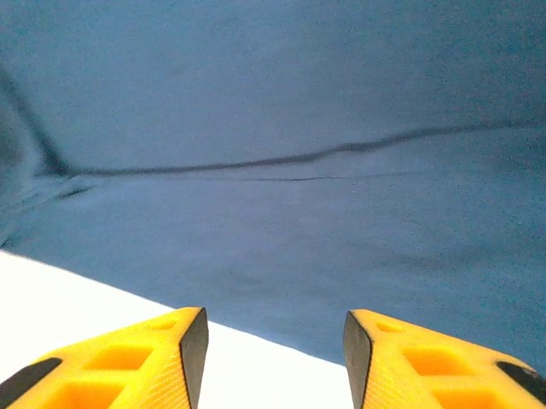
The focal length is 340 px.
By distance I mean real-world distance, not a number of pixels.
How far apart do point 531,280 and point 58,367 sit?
165 millimetres

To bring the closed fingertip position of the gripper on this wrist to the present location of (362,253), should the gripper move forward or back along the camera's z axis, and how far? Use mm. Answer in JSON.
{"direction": "forward", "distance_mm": 80}

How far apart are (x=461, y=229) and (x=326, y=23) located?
0.124 metres

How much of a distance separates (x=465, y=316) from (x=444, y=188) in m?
0.059

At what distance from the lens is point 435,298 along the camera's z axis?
0.157m

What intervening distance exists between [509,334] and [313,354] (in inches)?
3.80

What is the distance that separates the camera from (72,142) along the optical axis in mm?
305

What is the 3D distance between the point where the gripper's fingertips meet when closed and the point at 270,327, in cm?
11.8

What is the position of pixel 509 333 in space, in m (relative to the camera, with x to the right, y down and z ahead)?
(0.101, 0.055, 0.141)

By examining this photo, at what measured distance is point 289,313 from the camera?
19.7 centimetres

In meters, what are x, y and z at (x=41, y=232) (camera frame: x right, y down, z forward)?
(-0.236, 0.028, 0.341)

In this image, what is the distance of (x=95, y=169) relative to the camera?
0.288 m

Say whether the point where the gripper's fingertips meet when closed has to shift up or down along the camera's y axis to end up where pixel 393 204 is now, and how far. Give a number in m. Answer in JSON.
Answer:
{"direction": "up", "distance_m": 0.033}

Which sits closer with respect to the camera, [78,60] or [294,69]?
[294,69]

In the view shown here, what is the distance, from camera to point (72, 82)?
0.299 m

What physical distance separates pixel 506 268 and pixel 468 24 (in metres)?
0.107

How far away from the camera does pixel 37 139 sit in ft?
1.100

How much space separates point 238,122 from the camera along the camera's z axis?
0.686 ft

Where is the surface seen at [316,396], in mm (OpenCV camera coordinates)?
(26, 110, 191)

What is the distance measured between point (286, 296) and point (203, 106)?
0.438 ft

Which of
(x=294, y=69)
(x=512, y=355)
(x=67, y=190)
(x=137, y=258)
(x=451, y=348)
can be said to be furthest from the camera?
(x=67, y=190)

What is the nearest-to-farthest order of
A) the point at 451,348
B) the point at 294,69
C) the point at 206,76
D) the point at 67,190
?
the point at 451,348
the point at 294,69
the point at 206,76
the point at 67,190

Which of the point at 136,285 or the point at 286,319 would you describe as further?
the point at 136,285

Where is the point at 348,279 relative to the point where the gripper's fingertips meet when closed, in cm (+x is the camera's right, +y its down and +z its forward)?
(4.0, 0.6, 8.4)

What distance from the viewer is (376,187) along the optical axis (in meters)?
0.168

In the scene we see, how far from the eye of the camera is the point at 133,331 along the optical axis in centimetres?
7.4
